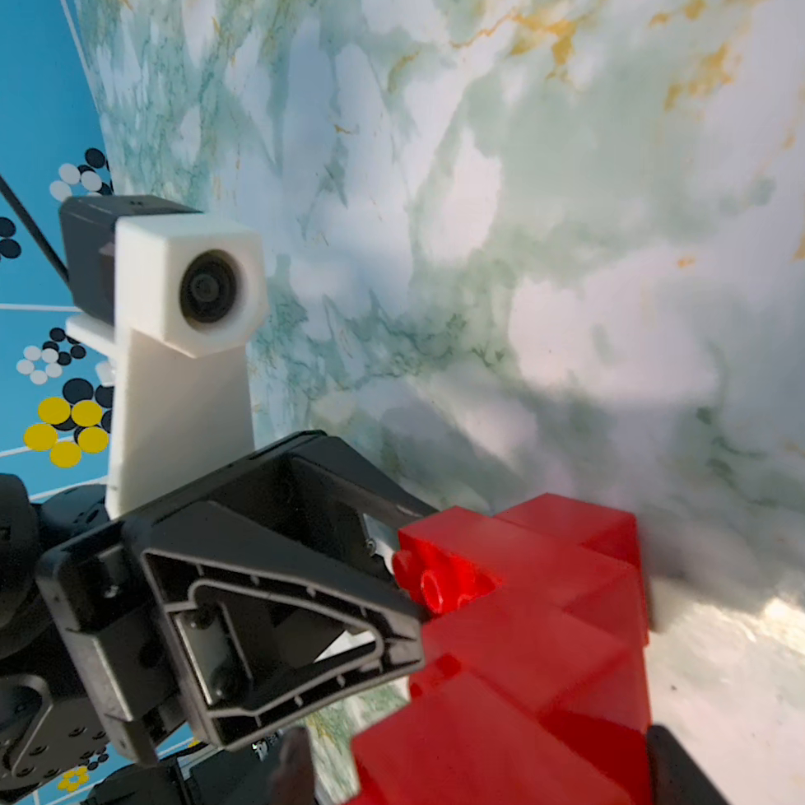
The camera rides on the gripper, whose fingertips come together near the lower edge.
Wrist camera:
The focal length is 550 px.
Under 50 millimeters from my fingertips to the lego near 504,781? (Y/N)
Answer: Y
